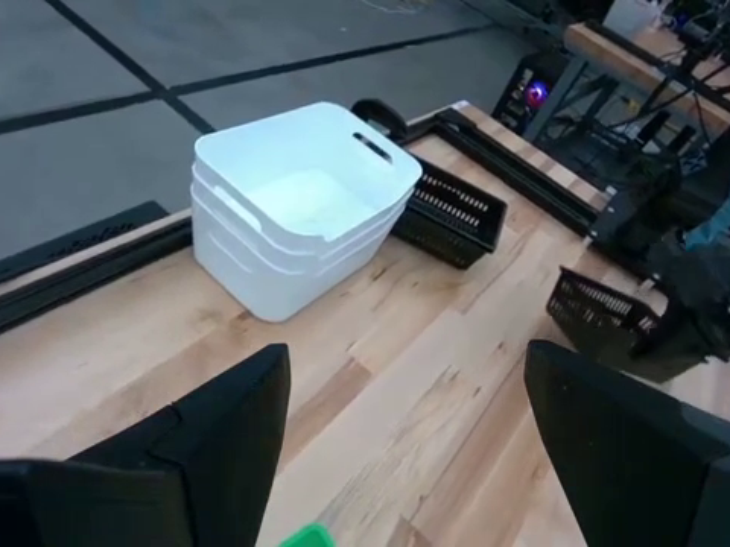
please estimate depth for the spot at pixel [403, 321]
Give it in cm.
52.4 cm
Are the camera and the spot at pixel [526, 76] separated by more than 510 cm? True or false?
false
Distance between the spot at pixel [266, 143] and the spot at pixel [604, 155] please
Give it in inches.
111.7 in
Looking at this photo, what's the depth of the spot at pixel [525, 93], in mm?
2687 mm
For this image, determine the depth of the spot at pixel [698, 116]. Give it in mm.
1682 mm
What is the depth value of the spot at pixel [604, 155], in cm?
284.1 cm
